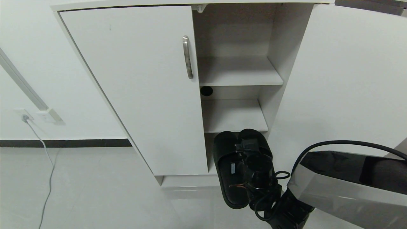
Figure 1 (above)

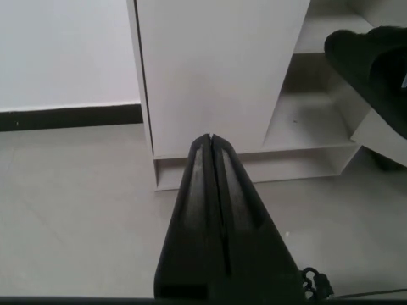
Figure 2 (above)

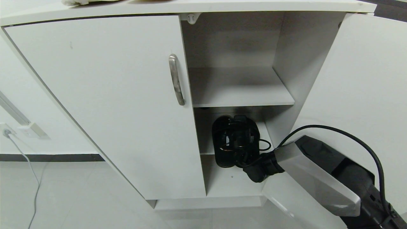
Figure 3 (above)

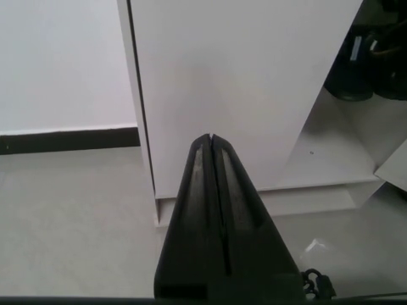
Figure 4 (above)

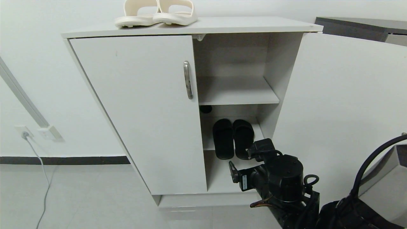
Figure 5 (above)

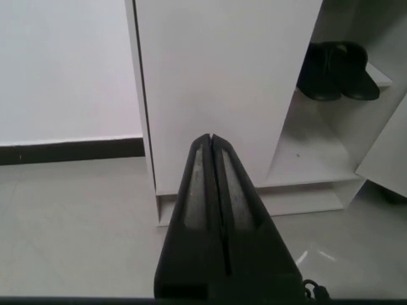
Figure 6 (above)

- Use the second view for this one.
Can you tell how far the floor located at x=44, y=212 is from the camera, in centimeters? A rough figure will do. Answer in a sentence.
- The camera is separated from the floor located at x=44, y=212 by 53 centimeters.
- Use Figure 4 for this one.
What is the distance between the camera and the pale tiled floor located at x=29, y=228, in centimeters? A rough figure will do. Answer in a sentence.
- The pale tiled floor located at x=29, y=228 appears at a camera distance of 49 centimeters.
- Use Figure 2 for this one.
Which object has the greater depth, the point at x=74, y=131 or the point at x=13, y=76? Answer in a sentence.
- Between the point at x=13, y=76 and the point at x=74, y=131, the one that lies farther from the camera is the point at x=74, y=131.
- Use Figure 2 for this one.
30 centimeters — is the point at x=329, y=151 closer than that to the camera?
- no
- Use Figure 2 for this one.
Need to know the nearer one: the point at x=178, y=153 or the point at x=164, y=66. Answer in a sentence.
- Depth-wise, of the point at x=178, y=153 and the point at x=164, y=66, the nearer is the point at x=164, y=66.
